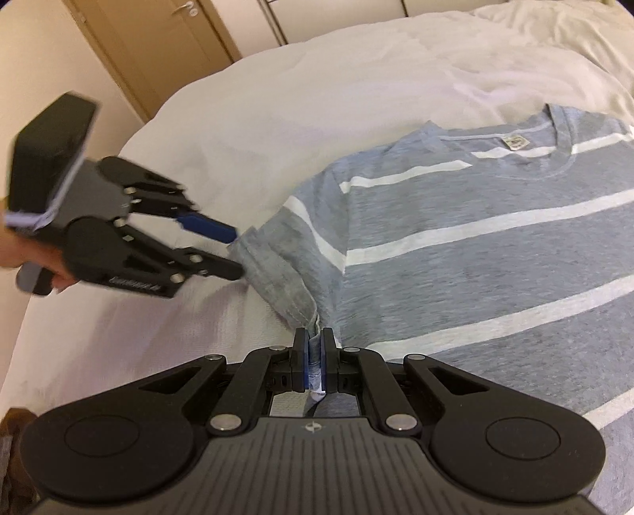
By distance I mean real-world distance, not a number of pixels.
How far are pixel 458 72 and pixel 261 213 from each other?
1.077ft

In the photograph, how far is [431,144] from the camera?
245 millimetres

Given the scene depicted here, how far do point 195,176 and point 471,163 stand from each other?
30.4cm

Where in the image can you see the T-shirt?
[476,246]

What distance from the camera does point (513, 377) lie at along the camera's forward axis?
0.416 ft

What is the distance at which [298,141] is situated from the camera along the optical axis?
29.9 cm

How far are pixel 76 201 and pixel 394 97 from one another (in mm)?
334

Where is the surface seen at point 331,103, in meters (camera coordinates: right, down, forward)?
(0.021, -0.201, 0.324)

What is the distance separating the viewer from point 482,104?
0.262 metres

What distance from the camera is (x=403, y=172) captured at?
0.234 m

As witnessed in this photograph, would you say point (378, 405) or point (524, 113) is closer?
point (378, 405)

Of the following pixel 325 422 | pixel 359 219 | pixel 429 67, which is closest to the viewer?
pixel 325 422

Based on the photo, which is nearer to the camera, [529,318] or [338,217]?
[529,318]

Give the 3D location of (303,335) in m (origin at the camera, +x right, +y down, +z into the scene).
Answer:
(-0.004, 0.027, 0.118)

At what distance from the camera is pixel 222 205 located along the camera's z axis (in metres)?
0.283

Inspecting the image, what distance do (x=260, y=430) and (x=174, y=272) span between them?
15.7cm

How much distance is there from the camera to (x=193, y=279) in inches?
9.59

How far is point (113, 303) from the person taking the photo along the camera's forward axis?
26.5cm
